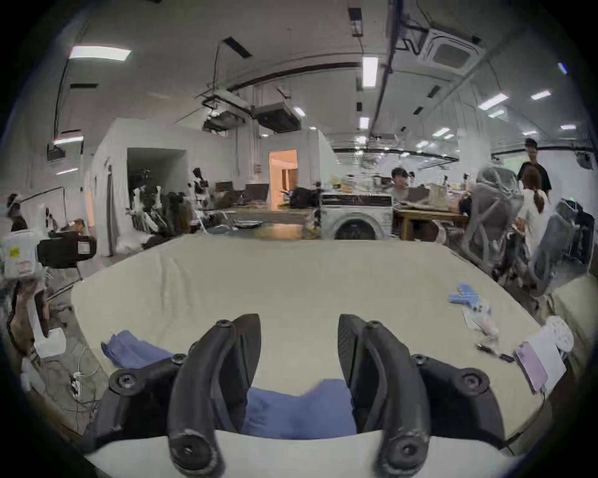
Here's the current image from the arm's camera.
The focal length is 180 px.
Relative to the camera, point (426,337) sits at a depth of 30.5 cm.
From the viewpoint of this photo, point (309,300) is 50.8 cm away.
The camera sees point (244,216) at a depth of 144.5 cm.
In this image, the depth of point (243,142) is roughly 568.7 cm.
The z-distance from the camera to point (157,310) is 41.1 cm.
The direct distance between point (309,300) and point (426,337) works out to 34.3 cm.
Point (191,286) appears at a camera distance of 57.0 cm.
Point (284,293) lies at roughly 54.8 cm from the camera.
